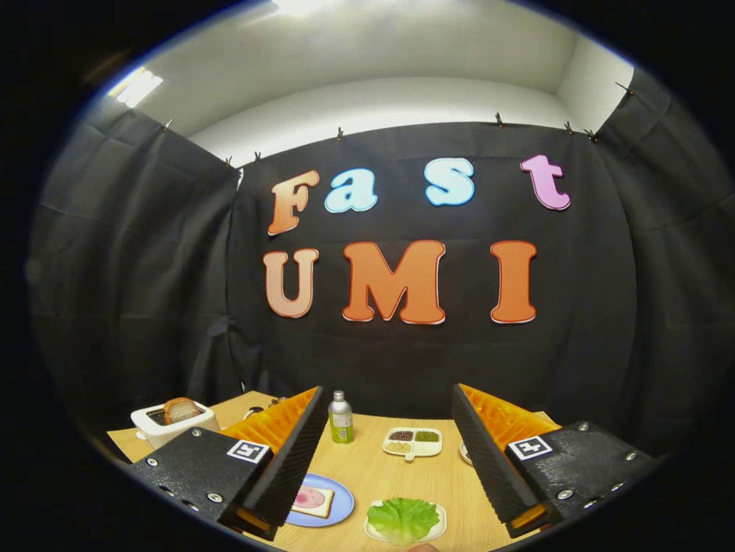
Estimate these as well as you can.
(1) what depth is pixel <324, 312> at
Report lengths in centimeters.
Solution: Maybe 97.6 centimeters.
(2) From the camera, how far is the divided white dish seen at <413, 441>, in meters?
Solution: Roughly 0.527 meters.
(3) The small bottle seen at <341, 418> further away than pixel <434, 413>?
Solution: No
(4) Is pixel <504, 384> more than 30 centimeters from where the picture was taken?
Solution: Yes
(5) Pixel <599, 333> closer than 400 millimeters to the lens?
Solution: No
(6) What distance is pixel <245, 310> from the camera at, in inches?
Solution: 45.3 inches, roughly.
